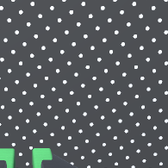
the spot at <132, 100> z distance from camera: 24 centimeters
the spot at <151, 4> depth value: 23 centimeters
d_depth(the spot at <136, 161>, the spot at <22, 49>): 3 centimeters
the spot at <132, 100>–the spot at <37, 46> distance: 9 centimeters
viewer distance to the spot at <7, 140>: 22 centimeters
